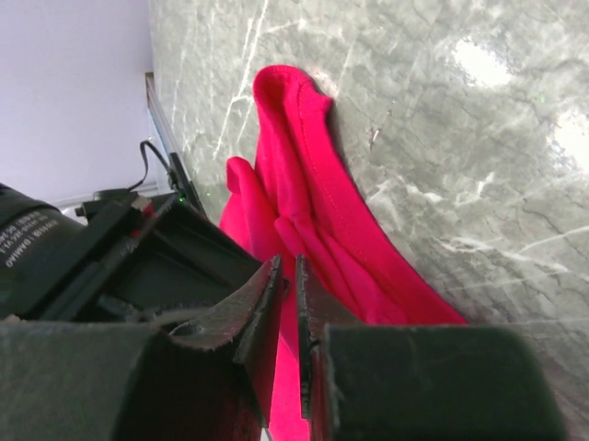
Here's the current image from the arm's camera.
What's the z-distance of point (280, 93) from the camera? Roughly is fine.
0.21 metres
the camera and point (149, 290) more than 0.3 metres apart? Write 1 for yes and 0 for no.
0
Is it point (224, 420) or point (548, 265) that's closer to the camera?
point (224, 420)
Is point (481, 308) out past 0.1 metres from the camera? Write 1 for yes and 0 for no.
1
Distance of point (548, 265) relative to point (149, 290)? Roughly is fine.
0.16 metres
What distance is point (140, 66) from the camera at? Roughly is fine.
0.65 metres
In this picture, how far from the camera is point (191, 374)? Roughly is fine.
0.05 metres
